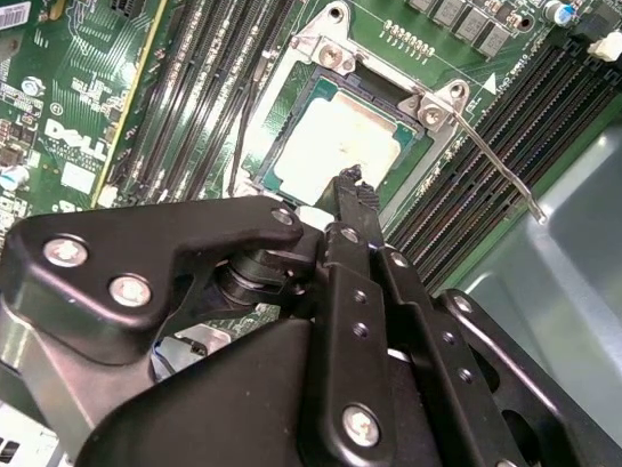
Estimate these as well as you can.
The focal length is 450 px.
The photo places the spot at (468, 123) at a depth of 0.184 metres.
The scene depth at the spot at (199, 131) is 0.187 metres.
From the lens, the spot at (615, 354) is about 0.144 metres away.
Checking the spot at (16, 327) against the spot at (444, 88), the one with less depth is the spot at (16, 327).
The spot at (145, 389) is at a depth of 0.069 metres.
